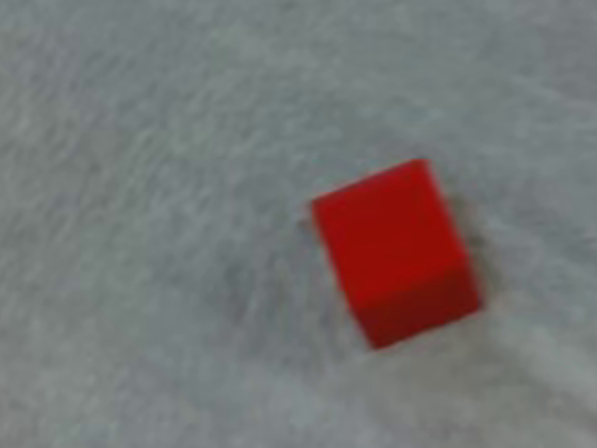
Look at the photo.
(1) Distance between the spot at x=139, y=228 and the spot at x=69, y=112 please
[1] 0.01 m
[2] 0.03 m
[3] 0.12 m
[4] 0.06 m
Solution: [4]
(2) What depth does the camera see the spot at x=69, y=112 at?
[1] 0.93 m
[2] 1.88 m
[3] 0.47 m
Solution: [3]
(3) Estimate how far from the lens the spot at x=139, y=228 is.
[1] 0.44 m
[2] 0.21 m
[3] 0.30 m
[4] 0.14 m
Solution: [1]
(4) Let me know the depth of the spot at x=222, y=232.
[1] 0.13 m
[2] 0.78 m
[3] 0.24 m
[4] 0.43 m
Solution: [4]
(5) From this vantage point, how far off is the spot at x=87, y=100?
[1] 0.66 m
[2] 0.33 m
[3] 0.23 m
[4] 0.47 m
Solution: [4]
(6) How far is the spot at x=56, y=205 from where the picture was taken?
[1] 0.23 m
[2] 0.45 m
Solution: [2]
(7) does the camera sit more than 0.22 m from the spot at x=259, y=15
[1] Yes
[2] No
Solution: [1]
